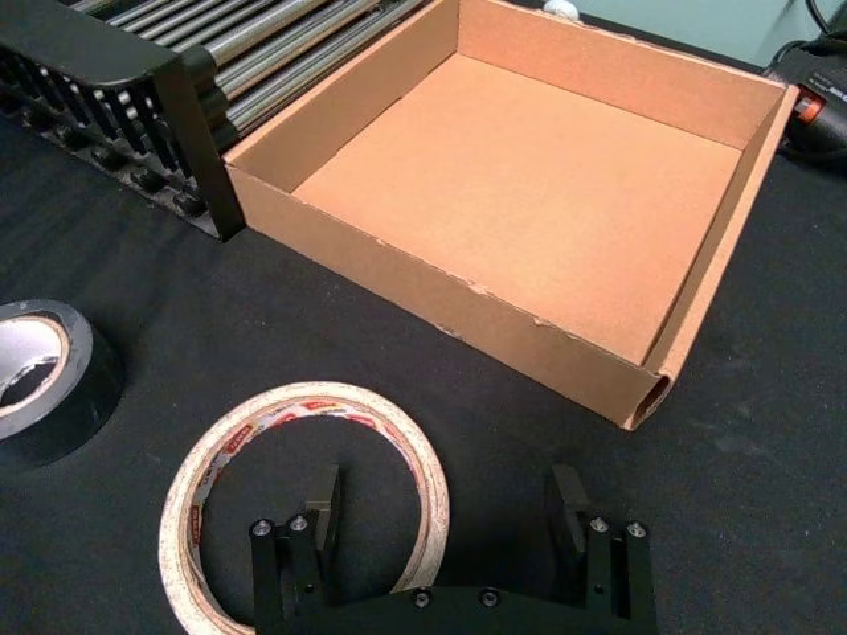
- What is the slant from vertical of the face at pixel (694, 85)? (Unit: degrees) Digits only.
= 3
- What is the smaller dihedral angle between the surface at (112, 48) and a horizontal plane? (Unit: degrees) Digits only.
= 1
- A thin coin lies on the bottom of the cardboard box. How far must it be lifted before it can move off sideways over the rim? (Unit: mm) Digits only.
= 38
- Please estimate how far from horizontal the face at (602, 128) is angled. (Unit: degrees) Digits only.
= 0
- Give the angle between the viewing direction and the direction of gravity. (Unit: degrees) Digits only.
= 36
